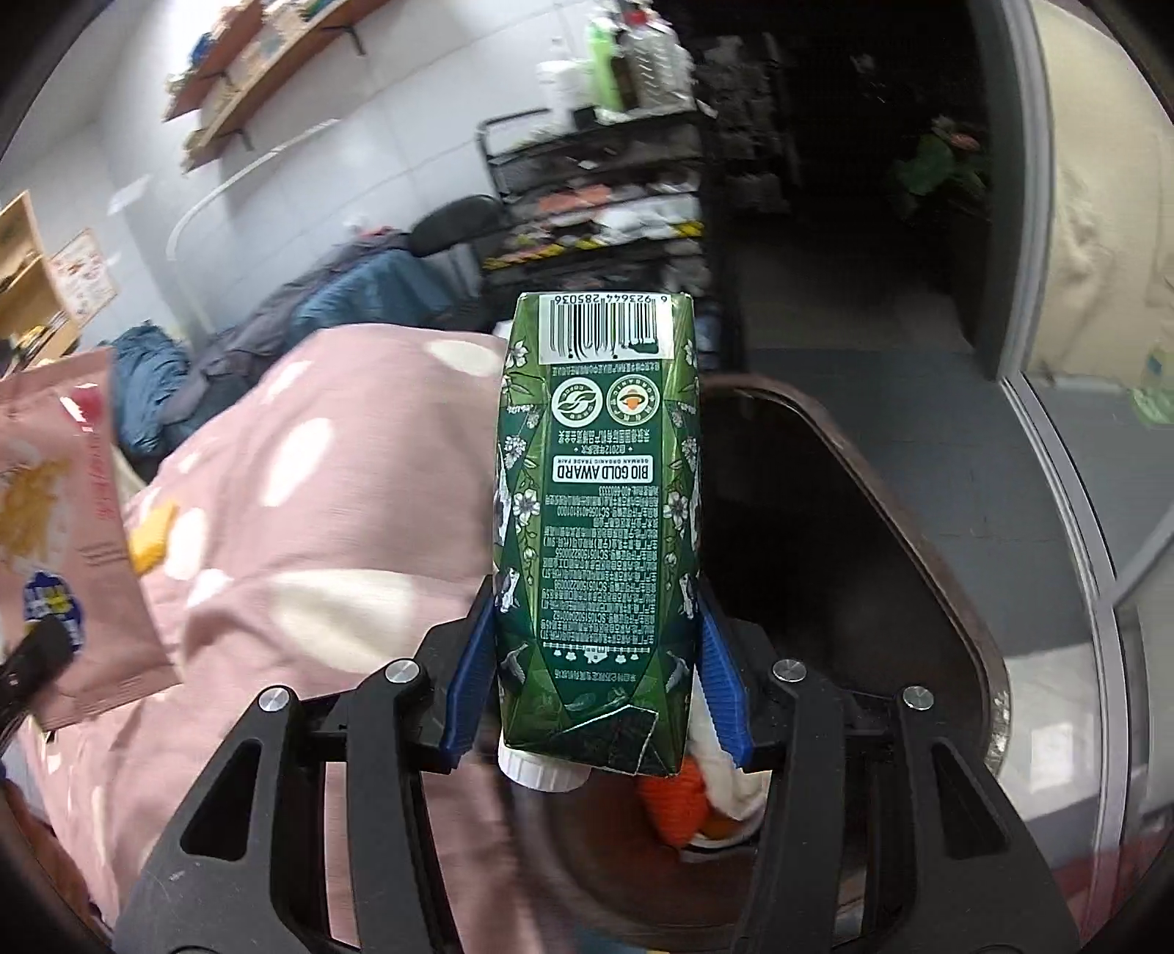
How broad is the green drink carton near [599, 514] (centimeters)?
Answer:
4.8 centimeters.
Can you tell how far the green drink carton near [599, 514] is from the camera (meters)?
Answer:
0.099 meters.
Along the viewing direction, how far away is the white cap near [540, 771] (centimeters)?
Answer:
10.2 centimeters.
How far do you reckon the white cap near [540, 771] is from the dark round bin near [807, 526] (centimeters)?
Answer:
25.8 centimeters.
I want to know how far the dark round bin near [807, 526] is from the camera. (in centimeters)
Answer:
29.5 centimeters.
